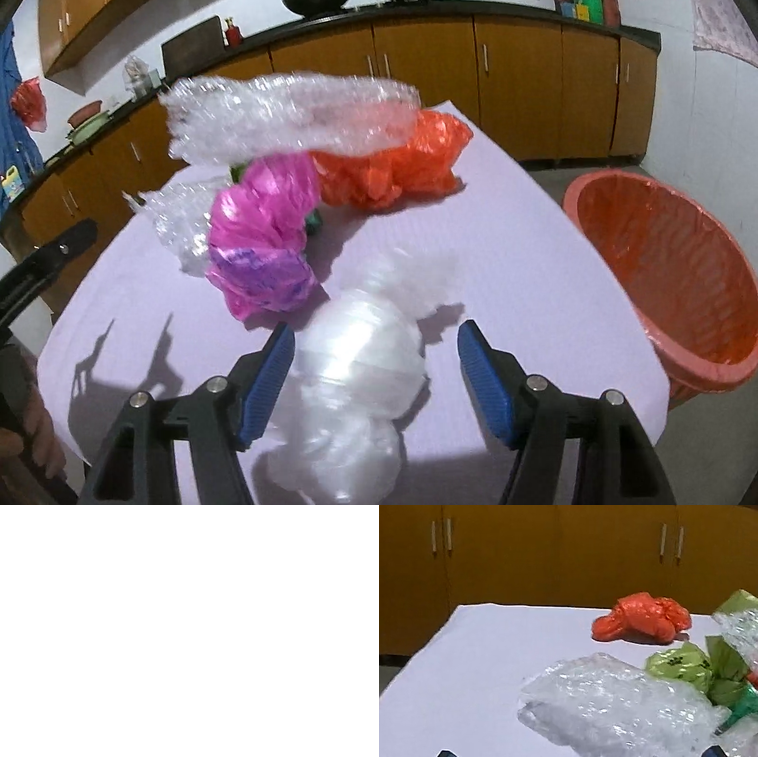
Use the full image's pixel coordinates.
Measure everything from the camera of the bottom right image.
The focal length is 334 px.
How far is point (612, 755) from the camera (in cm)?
20.9
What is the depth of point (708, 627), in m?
0.481
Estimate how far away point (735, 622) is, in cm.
18.6
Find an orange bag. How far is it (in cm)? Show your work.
Position in the image: (640, 624)
Endpoints: (602, 616), (691, 620)
Apparent span = √((691 - 602)² + (620 - 616)²) = 89 px
True span ≈ 11.5 cm
Distance = focal length · true span / apparent span = 334 · 11.5 / 89 = 43.2 cm
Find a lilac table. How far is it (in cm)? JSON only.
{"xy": [485, 722], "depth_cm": 26.9}
